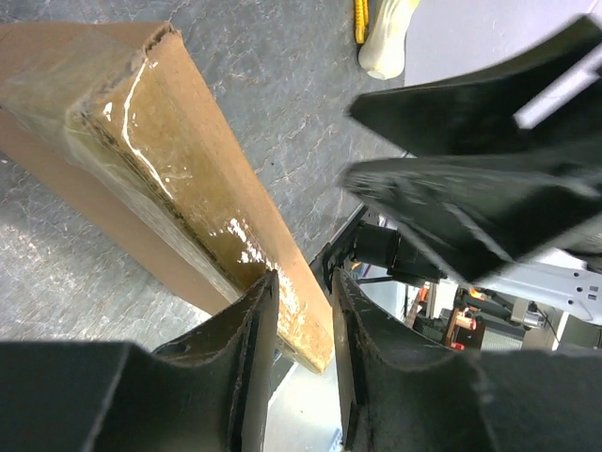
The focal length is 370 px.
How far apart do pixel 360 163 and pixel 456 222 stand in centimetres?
5.1

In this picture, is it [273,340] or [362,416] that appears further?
[273,340]

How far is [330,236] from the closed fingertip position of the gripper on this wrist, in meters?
0.38

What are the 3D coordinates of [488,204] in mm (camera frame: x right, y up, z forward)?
(76, 9, 153)

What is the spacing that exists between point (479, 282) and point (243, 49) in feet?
0.82

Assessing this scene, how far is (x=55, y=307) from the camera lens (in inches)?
8.22

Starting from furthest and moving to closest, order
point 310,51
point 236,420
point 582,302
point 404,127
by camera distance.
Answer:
point 582,302 > point 310,51 > point 404,127 > point 236,420

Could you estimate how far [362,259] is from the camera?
57.4cm

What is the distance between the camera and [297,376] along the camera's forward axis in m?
0.52

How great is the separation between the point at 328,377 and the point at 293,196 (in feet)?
1.21

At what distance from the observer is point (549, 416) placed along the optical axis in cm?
3.0

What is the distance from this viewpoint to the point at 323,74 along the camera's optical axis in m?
0.41

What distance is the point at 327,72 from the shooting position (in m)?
0.42

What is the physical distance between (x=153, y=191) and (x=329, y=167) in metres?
0.40

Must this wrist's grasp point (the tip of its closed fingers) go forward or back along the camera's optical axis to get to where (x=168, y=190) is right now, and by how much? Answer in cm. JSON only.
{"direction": "back", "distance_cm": 5.5}

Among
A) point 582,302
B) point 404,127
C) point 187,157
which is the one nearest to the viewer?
point 187,157

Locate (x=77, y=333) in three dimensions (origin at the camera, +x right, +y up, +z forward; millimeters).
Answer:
(-140, -65, 224)

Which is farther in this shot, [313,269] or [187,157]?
[313,269]

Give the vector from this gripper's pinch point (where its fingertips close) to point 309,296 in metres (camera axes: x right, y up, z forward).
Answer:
(0.004, -0.015, 0.032)

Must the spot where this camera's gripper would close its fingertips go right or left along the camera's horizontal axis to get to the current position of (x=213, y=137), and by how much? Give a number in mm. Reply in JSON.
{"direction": "left", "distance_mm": 24}

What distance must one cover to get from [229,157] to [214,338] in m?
0.05

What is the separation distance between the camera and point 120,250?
0.781 feet

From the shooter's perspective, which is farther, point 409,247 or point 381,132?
point 409,247

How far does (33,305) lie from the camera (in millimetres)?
198

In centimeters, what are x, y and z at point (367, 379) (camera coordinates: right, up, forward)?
(1.0, -2.5, 6.0)

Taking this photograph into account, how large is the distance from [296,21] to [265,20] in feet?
0.16

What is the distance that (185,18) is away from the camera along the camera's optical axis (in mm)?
244
